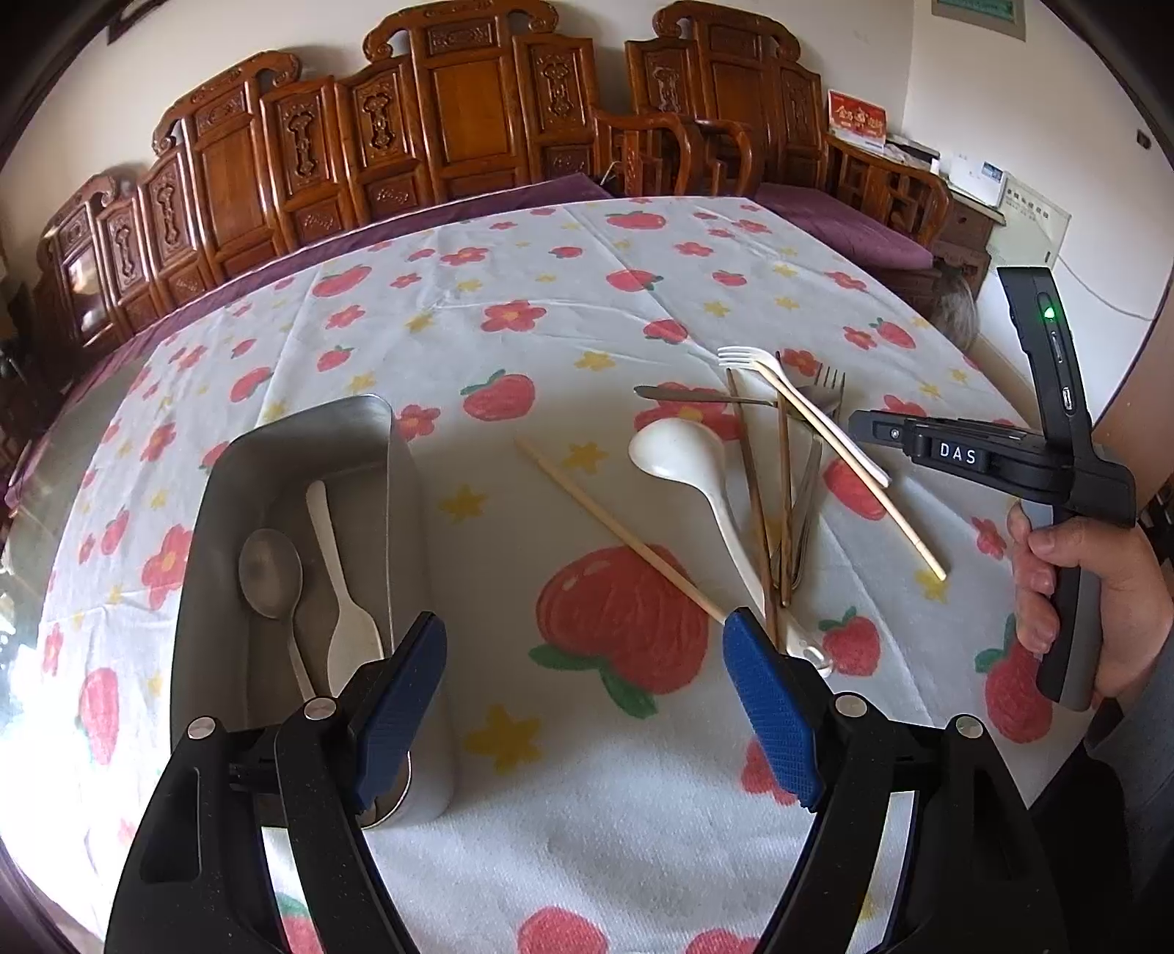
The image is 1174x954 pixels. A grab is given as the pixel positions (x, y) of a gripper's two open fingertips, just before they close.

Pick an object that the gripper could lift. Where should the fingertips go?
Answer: [[642, 497], [726, 447]]

